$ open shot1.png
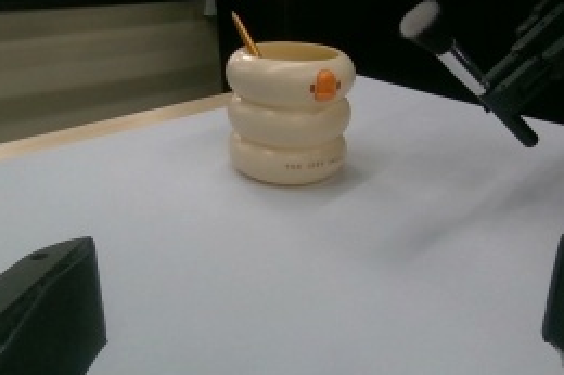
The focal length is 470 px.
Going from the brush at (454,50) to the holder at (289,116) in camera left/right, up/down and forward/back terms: 0.10 m left, 0.03 m down and 0.05 m forward.
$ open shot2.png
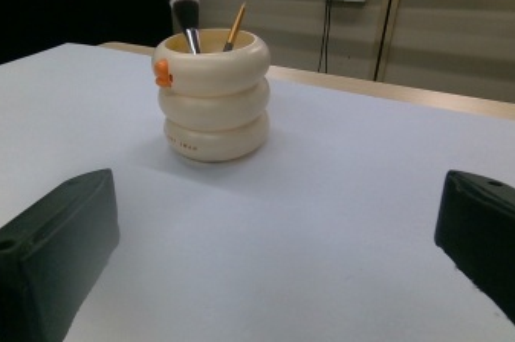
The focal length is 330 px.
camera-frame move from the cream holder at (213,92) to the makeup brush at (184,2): 0.03 m left, 0.09 m up and 0.04 m forward
